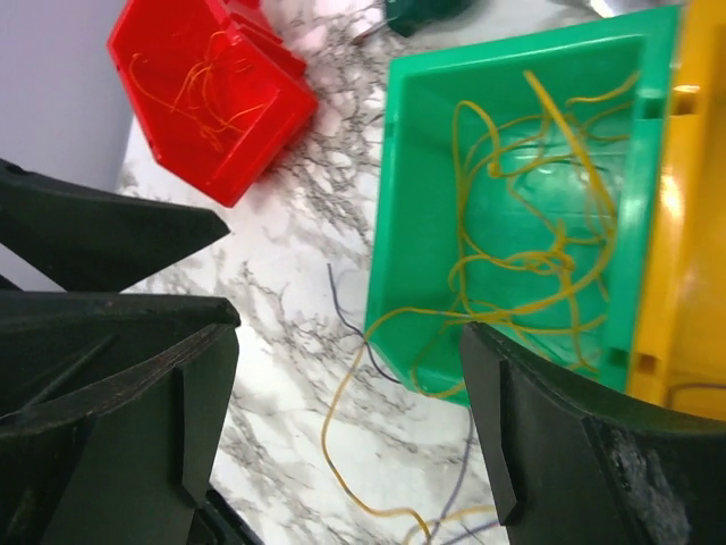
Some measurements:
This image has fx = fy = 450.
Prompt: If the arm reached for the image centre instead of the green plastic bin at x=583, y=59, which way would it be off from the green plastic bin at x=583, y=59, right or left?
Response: left

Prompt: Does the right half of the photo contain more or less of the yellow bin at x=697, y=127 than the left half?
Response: more

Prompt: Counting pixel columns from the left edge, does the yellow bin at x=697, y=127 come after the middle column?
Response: yes

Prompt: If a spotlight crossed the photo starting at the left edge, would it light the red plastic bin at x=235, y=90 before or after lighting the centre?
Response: before

